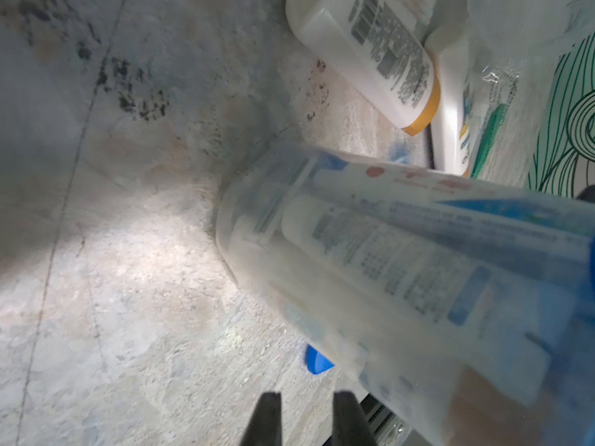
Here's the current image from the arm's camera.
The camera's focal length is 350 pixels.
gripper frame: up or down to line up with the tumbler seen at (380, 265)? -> Up.
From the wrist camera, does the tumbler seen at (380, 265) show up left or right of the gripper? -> Right.
